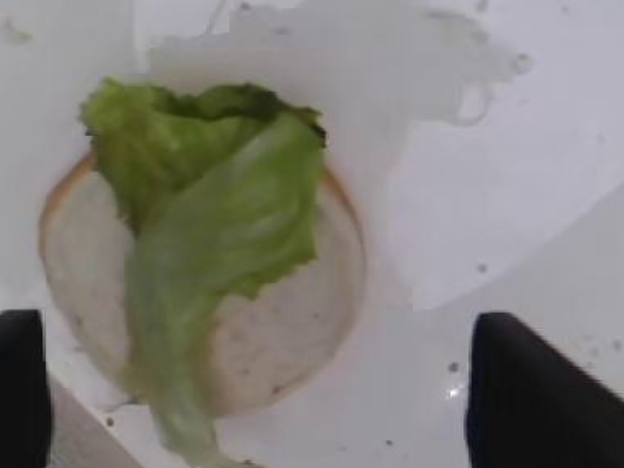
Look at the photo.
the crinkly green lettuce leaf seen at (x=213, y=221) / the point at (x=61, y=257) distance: 6.5 cm.
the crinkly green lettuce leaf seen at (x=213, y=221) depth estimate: 19.2 cm.
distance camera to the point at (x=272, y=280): 20.8 cm.
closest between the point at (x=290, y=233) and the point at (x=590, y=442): The point at (x=590, y=442).
